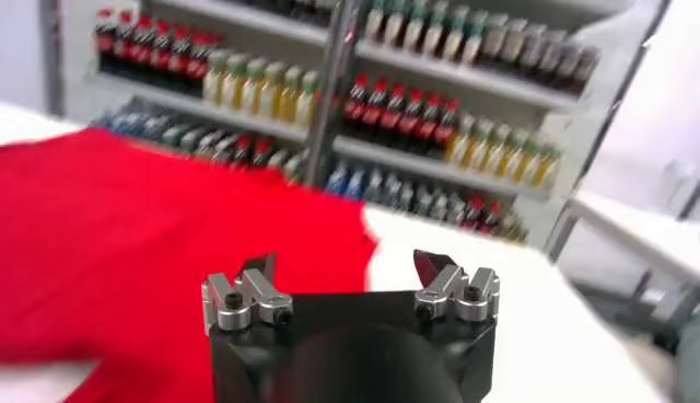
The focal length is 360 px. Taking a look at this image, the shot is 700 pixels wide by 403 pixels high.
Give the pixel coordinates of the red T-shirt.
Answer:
(132, 230)

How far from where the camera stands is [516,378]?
25.8 cm

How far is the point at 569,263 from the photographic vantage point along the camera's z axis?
1901 mm

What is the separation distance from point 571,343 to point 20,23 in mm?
2358

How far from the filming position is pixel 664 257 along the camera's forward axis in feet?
1.989

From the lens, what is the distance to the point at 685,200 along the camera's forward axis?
2018mm

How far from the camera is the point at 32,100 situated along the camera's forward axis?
1.702m

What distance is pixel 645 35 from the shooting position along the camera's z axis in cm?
120.2

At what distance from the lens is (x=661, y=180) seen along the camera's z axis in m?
1.953

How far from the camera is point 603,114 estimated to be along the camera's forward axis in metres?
1.346

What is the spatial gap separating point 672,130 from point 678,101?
150 millimetres

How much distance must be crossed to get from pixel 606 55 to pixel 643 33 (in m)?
0.112

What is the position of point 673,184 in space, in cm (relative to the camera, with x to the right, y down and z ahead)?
(174.9, -11.6, 197.0)

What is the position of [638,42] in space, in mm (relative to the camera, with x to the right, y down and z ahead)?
(976, -560, 1235)
